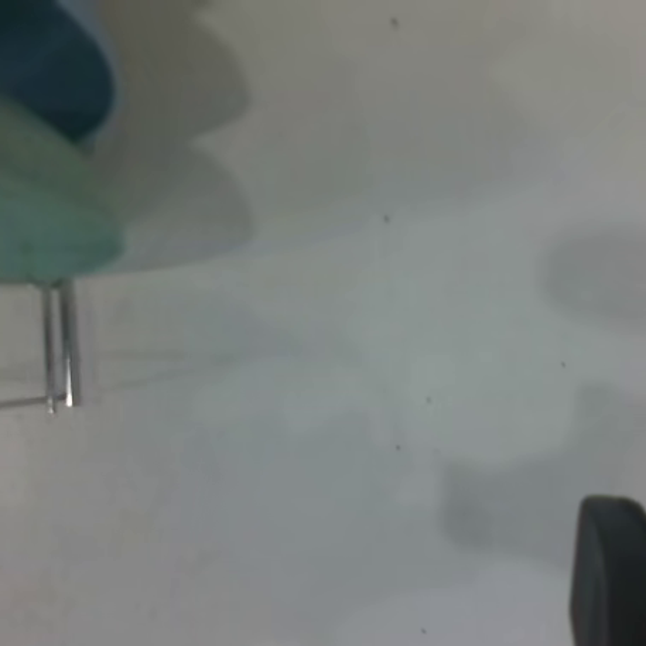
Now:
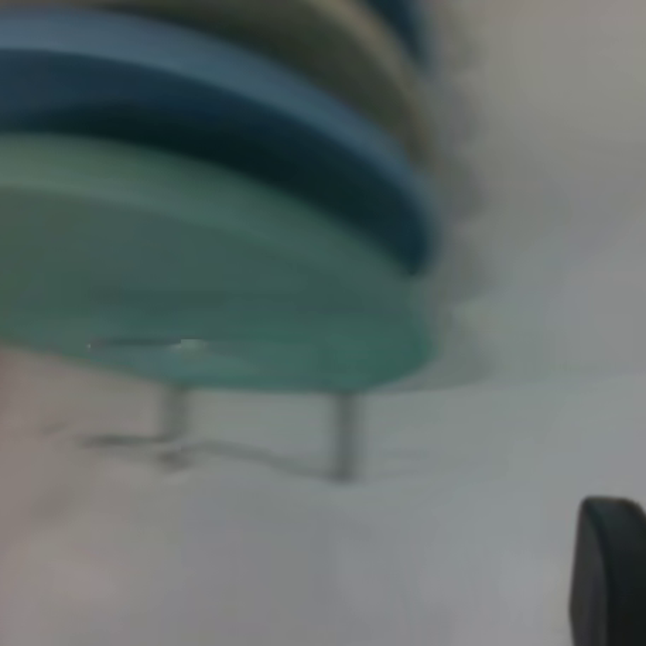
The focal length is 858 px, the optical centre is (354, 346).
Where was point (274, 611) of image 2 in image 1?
[2, 568]
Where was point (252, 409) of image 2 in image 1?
out of view
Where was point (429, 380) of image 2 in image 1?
[165, 249]
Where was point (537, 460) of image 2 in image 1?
[314, 341]
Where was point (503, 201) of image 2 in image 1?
out of view
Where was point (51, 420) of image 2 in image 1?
out of view
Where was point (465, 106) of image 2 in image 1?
out of view
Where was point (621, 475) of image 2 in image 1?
[418, 350]
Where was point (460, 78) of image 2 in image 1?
out of view
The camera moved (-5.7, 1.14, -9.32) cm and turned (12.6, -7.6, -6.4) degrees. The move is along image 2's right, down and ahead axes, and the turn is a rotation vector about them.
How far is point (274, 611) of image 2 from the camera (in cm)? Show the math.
Match in image 1: (2, 568)
Lens distortion: small
Corrected for the turn = (2, 568) rotated by (-12.6, 7.6, 6.4) degrees = (73, 731)
Parallax in x = 73 - 274 = -201 px
Pixels from centre = 73 - 354 = -281 px
Depth = (focal length × move right - pixels from centre × move ahead) / parallax = (858 × (-5.7) - (-281) × (-9.32)) / (-201) = (-4890.6 - 2618.92) / (-201) = -7509.52 / (-201) = 37.4 cm
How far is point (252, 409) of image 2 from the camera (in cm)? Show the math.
Match in image 1: out of view, so can't triangulate
Depth by eye ≈ 40.3 cm
